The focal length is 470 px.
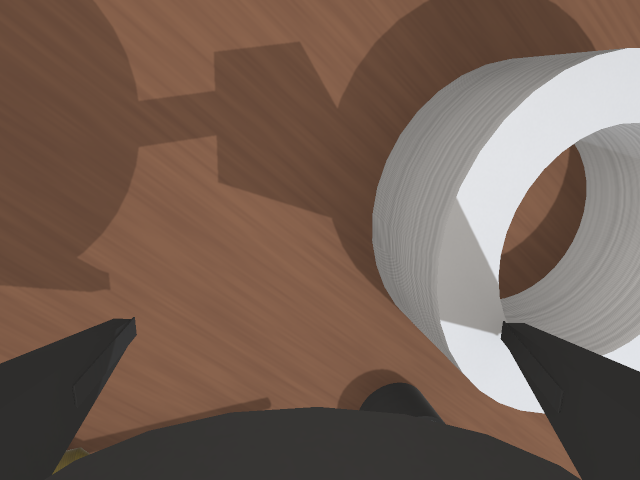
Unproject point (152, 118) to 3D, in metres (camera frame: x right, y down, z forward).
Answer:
(-0.051, -0.037, 0.141)

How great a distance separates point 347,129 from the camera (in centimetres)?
15.8

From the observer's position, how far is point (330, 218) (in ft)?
0.545

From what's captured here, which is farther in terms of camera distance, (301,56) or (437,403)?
(437,403)

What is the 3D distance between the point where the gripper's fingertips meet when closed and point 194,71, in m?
0.085

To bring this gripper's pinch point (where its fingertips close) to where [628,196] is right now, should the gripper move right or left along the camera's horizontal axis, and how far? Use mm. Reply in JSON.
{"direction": "right", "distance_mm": 116}

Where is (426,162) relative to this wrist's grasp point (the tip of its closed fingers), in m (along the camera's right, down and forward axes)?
(0.032, -0.049, 0.003)

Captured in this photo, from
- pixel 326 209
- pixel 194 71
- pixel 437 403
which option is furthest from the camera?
pixel 437 403

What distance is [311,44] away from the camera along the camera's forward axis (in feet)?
0.482

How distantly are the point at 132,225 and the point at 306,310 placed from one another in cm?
6.8

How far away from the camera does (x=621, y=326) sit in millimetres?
163

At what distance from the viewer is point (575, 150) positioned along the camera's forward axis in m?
0.186

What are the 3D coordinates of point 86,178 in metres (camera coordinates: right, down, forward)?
(-0.070, -0.019, 0.141)

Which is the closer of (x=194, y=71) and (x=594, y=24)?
(x=194, y=71)

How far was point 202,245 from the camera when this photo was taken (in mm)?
157

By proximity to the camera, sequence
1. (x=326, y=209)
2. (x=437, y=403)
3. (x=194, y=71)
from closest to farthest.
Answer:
(x=194, y=71), (x=326, y=209), (x=437, y=403)

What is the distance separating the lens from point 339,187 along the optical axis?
16.4 centimetres

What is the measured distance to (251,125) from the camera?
14.9 centimetres

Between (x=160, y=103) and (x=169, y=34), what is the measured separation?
0.065ft

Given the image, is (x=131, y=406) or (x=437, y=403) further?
(x=437, y=403)

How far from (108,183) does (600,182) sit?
181 millimetres

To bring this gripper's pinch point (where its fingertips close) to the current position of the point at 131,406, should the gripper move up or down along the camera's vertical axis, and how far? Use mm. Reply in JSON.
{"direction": "down", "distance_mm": 33}

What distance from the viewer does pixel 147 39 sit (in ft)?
0.441

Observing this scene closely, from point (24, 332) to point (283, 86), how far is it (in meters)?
0.114

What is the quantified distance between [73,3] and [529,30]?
0.147 metres

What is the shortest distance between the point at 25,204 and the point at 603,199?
0.206 meters

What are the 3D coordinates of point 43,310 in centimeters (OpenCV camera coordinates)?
(-8.8, 2.2, 14.9)
